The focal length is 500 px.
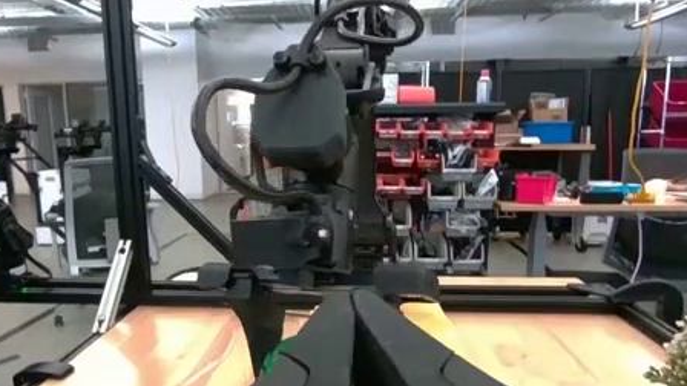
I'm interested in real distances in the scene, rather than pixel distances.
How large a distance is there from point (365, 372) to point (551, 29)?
203.49 inches

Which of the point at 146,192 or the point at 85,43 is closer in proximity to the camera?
the point at 146,192

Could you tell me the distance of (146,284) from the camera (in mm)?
753

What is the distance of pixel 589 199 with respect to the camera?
7.695ft

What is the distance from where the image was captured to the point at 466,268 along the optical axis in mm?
2277

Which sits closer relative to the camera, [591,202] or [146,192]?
[146,192]

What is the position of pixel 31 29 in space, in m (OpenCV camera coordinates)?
(-2.894, -1.518, 4.432)

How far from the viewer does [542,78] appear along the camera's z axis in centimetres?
417.8

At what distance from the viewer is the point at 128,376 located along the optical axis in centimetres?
52.2

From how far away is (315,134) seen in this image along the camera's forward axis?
307 millimetres

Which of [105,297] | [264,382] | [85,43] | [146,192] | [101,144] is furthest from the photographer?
[85,43]

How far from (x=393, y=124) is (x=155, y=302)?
67.09 inches

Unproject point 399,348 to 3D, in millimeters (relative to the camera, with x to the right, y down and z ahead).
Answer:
(8, 24, 75)

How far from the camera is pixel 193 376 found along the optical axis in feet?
1.726

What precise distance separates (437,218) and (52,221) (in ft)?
7.835

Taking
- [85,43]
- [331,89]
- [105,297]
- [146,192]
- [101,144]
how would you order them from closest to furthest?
[331,89] → [105,297] → [146,192] → [101,144] → [85,43]

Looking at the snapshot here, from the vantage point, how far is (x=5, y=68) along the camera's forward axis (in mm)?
4423

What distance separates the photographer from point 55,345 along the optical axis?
2.450 m

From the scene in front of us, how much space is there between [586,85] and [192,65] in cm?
342.1

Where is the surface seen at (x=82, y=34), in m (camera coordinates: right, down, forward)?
(-2.436, -1.479, 4.497)

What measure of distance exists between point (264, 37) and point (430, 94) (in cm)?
286.4

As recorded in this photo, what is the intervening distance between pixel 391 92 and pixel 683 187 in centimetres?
144.1

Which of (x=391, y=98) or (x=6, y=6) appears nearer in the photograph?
(x=391, y=98)
